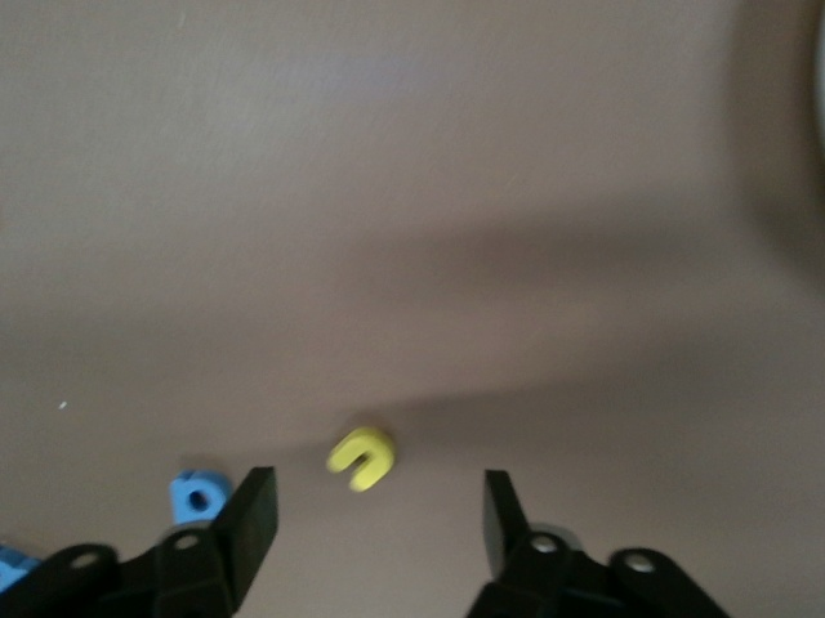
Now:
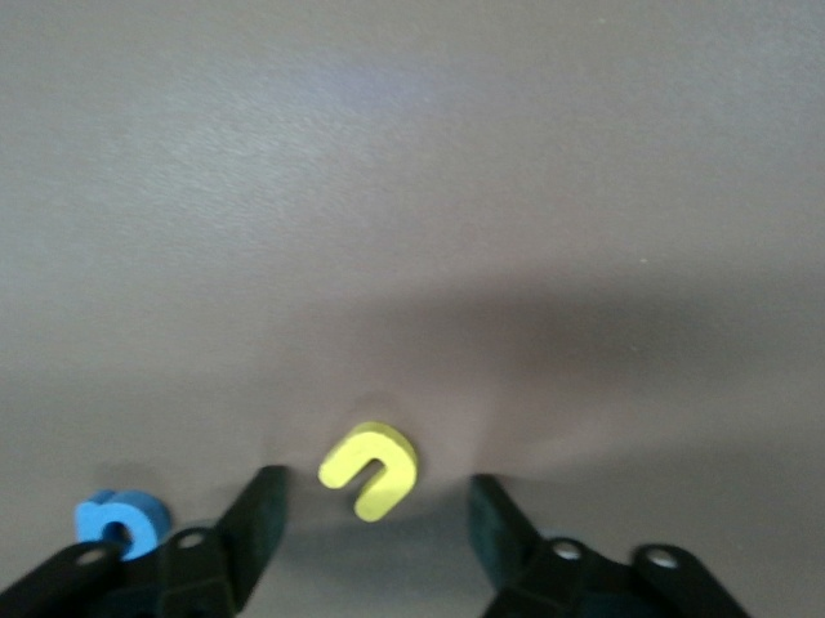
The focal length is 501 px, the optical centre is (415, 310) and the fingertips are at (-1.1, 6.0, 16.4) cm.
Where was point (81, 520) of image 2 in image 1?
[174, 492]
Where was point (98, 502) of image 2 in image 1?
[185, 478]
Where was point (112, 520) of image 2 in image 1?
[194, 491]
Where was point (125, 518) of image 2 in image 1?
[203, 489]
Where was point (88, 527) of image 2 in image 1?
[178, 496]
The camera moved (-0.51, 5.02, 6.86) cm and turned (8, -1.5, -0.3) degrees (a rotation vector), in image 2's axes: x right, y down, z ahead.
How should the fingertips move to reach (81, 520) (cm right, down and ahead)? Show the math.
In image 1: (174, 492)
Lens distortion: small
With the camera's turn undone = (174, 492) rotated by (-8, 1.5, 0.3) degrees = (174, 572)
Parallax in x = 174 − 81 = 93 px
Pixels from centre = 174 − 415 = -241 px
Depth = (focal length × move right − pixels from centre × move ahead) ÷ parallax = (501 × (-0.51) − (-241) × 6.86) ÷ 93 = (-255.51 − (-1653.26)) ÷ 93 = 1397.75 ÷ 93 = 15.0 cm
Right of the camera ≈ -10.2 cm
Down from the camera ≈ 6.3 cm
Offset = (right, down, depth) − fingertips = (-10.2, 6.3, 15.0) − (-1.1, 6.0, 16.4) = (-9.1, 0.3, -1.4) cm
Between the fingers? no
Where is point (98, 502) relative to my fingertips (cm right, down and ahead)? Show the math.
In image 1: (185, 478)
Lens distortion: small
With the camera's turn undone = (185, 478) rotated by (-8, 1.5, 0.3) degrees = (187, 556)
Parallax in x = 187 − 98 = 89 px
Pixels from centre = 187 − 415 = -228 px
Depth = (focal length × move right − pixels from centre × move ahead) ÷ parallax = (501 × (-0.51) − (-228) × 6.86) ÷ 89 = (-255.51 − (-1564.08)) ÷ 89 = 1308.57 ÷ 89 = 14.7 cm
Right of the camera ≈ -9.5 cm
Down from the camera ≈ 5.7 cm
Offset = (right, down, depth) − fingertips = (-9.5, 5.7, 14.7) − (-1.1, 6.0, 16.4) = (-8.4, -0.3, -1.7) cm
Between the fingers? no
